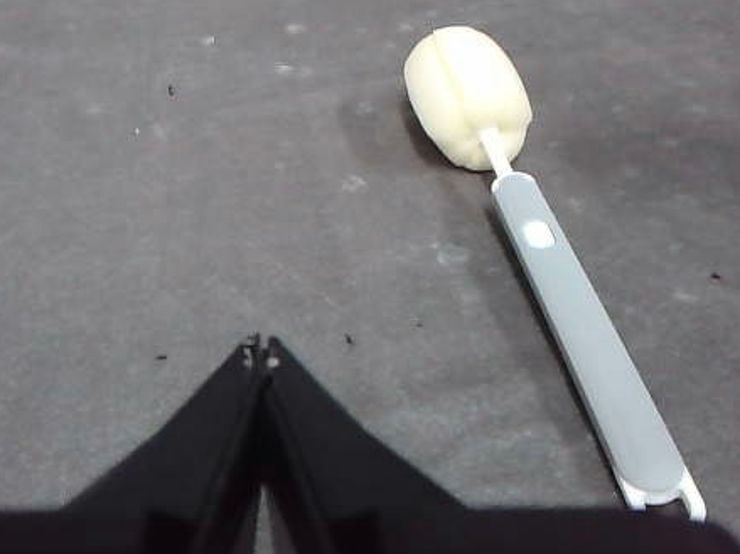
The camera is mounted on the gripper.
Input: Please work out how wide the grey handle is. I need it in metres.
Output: ~0.019 metres
